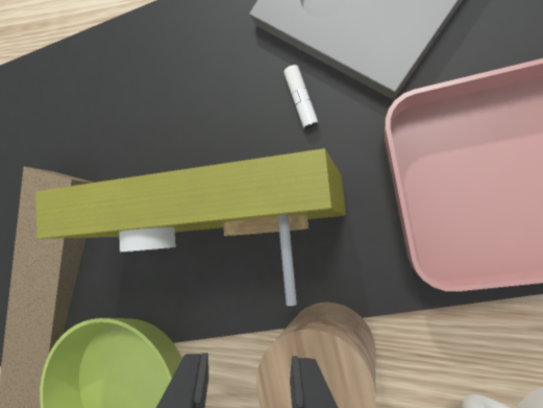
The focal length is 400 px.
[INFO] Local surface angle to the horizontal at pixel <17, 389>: 9°
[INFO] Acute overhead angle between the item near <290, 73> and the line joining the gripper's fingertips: 70°
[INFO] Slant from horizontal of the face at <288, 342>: 0°
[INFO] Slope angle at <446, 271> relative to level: 0°
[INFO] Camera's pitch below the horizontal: 76°
